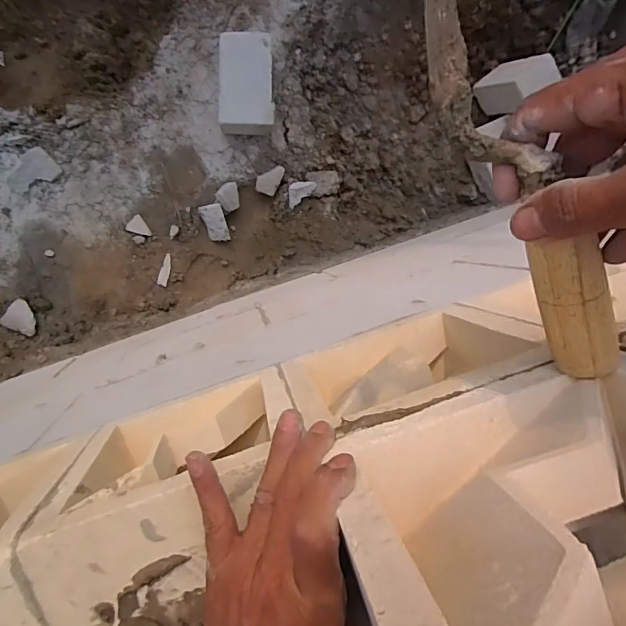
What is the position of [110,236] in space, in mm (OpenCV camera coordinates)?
(-464, -175, 968)

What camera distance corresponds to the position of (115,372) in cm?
67.2

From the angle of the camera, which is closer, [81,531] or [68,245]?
[81,531]

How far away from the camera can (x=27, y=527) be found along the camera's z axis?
277mm

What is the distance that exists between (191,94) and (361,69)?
40.8cm

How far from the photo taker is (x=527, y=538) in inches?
7.44

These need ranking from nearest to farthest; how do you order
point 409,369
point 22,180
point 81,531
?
point 81,531, point 409,369, point 22,180

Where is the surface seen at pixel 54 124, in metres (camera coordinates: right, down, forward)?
(-0.551, -0.401, 0.883)

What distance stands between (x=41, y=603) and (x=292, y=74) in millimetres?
1021

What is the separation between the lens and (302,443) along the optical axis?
268mm

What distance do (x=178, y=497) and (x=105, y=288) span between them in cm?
81.7

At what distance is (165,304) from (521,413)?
0.863 meters

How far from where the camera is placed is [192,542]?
0.283m

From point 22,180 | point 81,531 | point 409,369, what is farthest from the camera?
point 22,180

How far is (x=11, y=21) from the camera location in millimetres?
982

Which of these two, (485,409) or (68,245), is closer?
(485,409)

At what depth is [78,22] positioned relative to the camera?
100.5cm

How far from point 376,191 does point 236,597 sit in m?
1.032

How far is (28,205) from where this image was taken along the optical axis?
900mm

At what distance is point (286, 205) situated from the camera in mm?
1047

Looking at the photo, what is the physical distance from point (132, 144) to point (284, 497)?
36.74 inches

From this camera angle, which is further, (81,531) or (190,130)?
(190,130)

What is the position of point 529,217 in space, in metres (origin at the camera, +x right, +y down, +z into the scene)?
(0.100, -0.045, 0.225)
